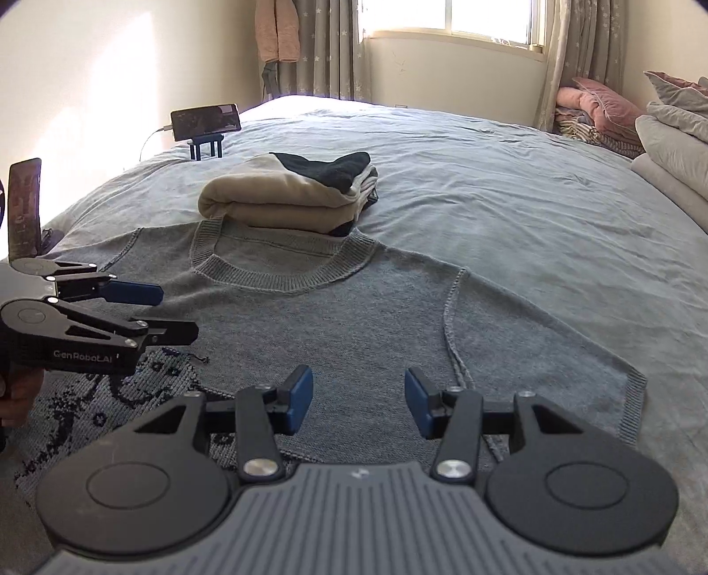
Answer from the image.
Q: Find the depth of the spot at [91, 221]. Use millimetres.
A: 379 millimetres from the camera.
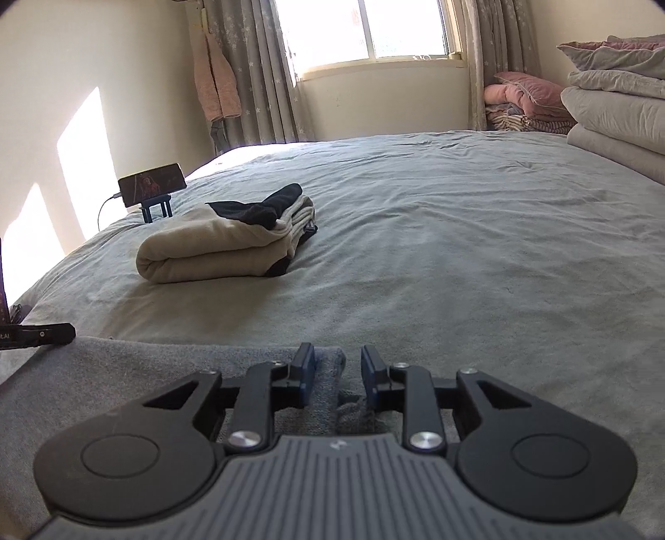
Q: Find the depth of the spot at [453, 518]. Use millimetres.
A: 36 millimetres from the camera.
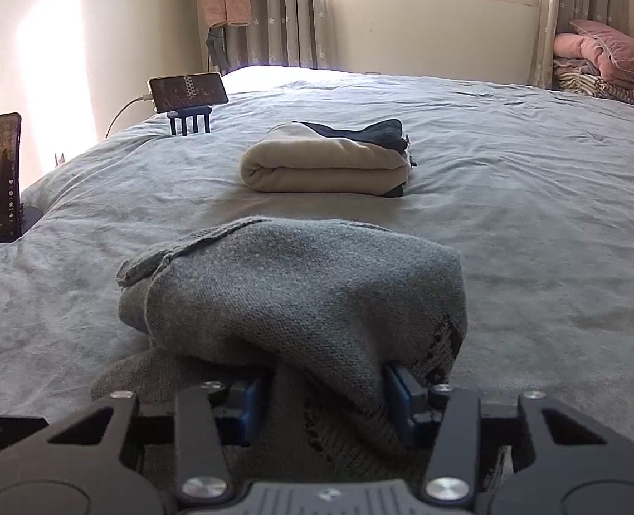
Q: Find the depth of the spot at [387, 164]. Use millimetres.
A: 434 millimetres from the camera.
